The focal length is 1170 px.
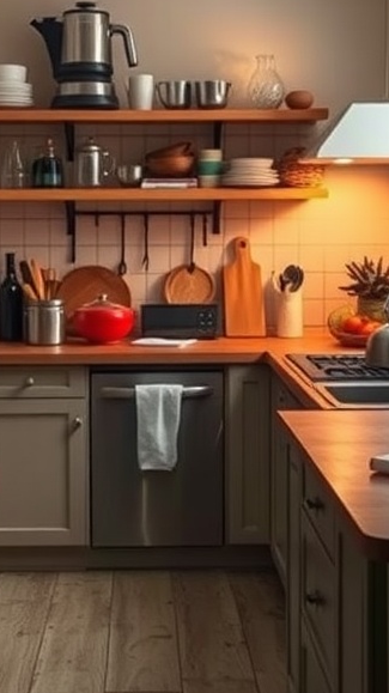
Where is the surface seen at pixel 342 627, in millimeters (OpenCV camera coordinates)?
(282, 534, 2289)

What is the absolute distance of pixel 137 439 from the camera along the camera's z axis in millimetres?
4378

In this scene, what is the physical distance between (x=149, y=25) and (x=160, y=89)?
1.15 ft

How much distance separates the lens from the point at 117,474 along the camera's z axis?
4.41m

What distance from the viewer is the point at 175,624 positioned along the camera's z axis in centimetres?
398

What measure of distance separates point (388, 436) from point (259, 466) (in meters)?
1.73

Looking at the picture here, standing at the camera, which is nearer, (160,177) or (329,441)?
(329,441)

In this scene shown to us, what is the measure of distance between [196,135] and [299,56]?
0.54m

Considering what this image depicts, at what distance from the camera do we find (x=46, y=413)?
4.38 m

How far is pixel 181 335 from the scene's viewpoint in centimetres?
476

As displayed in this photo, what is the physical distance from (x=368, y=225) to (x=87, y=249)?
3.91 feet

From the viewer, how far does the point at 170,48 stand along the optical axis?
4.84m

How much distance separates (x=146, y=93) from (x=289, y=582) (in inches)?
90.3

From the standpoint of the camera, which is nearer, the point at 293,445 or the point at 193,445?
the point at 293,445

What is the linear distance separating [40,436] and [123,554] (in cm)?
56

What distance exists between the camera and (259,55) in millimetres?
4841

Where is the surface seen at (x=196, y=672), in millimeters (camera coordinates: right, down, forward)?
(5, 975, 3591)

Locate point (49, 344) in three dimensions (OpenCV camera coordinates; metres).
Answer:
(-0.56, -0.01, 4.55)

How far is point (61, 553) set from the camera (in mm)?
4510

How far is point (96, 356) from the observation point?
14.2 ft

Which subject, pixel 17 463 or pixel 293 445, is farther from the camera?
pixel 17 463
